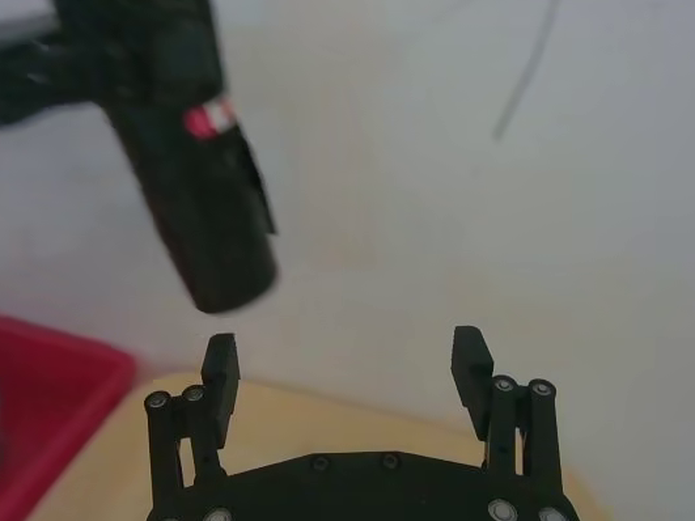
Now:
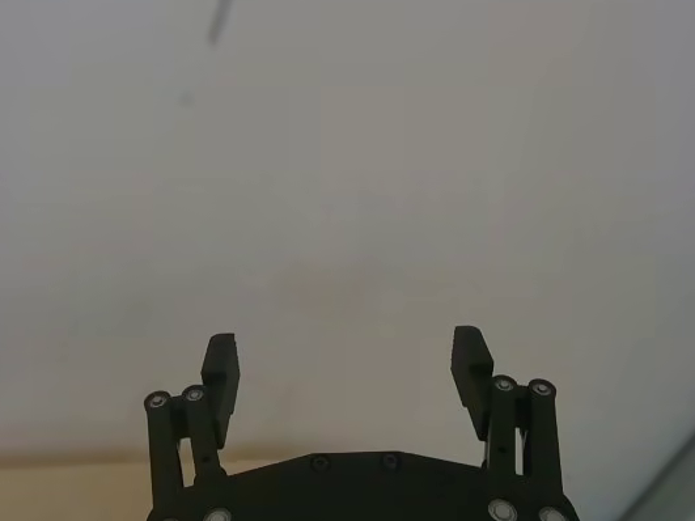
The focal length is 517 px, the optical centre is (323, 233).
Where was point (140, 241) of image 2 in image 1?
[429, 251]
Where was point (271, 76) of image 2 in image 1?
[530, 155]
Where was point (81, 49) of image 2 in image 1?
[425, 136]
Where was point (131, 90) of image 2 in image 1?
[447, 159]
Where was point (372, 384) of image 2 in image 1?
[577, 391]
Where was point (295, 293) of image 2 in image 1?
[525, 303]
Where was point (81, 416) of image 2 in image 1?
[360, 373]
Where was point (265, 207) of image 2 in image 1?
[513, 237]
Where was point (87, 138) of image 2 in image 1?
[415, 184]
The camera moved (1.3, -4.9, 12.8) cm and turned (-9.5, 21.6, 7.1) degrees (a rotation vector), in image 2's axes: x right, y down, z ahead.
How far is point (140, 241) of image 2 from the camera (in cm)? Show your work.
Same point in image 1: (429, 251)
Lens distortion: small
With the camera's turn undone = (429, 251) rotated by (9.5, -21.6, -7.1) degrees = (228, 163)
Disparity in x = 228 − 140 = 88 px
Pixels from centre = 228 − 323 = -95 px
Depth = (focal length × move right − pixels from centre × move ahead) / disparity = (517 × 1.3 − (-95) × 12.8) / 88 = (672.1 − (-1216)) / 88 = 1888.1 / 88 = 21.5 cm
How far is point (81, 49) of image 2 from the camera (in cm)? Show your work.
Same point in image 1: (425, 136)
Lens distortion: small
With the camera's turn undone = (425, 136) rotated by (9.5, -21.6, -7.1) degrees = (209, 42)
Disparity in x = 209 − 81 = 128 px
Pixels from centre = 209 − 323 = -114 px
Depth = (focal length × move right − pixels from centre × move ahead) / disparity = (517 × 1.3 − (-114) × 12.8) / 128 = (672.1 − (-1459.2)) / 128 = 2131.3 / 128 = 16.7 cm
